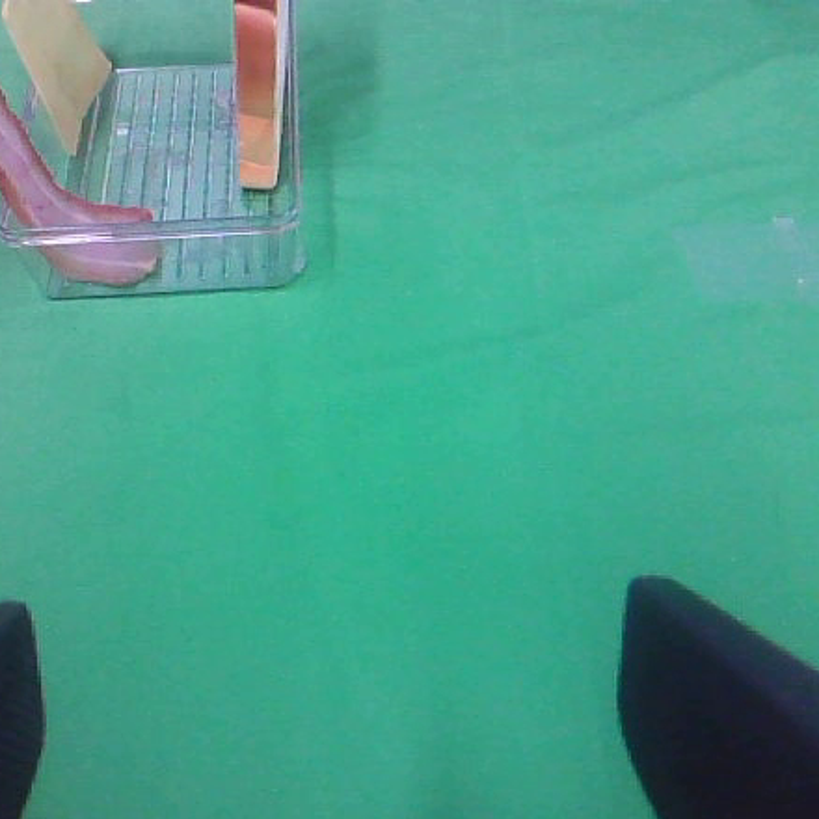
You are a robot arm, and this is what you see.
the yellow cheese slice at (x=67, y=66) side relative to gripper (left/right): left
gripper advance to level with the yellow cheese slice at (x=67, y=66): 41.2 centimetres
